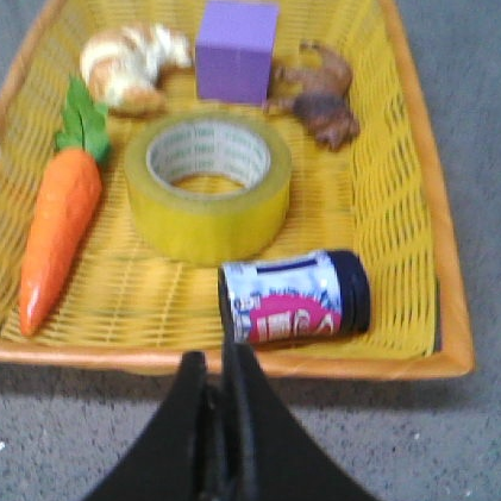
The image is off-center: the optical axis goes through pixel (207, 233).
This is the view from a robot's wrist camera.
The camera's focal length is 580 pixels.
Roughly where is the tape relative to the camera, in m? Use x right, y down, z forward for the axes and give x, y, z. (-0.007, -0.003, 0.356)
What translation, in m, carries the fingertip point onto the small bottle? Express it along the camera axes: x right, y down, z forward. (0.053, 0.001, 0.196)
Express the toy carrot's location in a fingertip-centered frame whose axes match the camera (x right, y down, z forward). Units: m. (-0.095, -0.063, 0.275)
